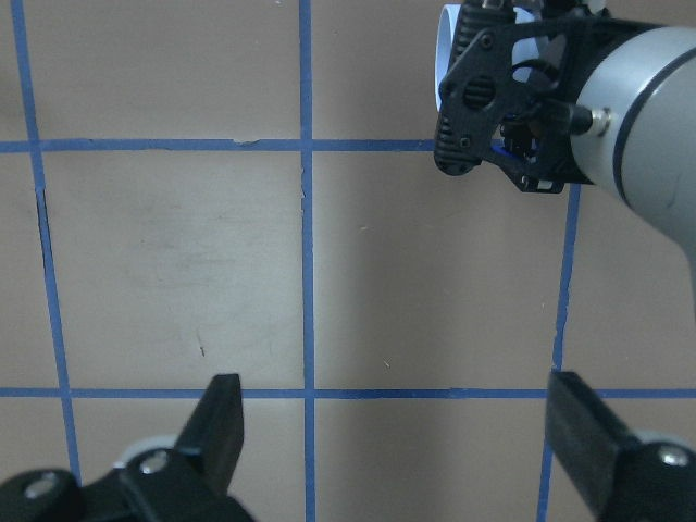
**Could you work out the distance between the surface at 656,214 and the surface at 484,340 (mm)? Leave out the unit.**
331

**For the surface at 656,214 and the surface at 630,307, which is farther from the camera?**
surface at 630,307

**How much distance separates the camera from the surface at 152,70 (mm)? Leave out the unit.**
431

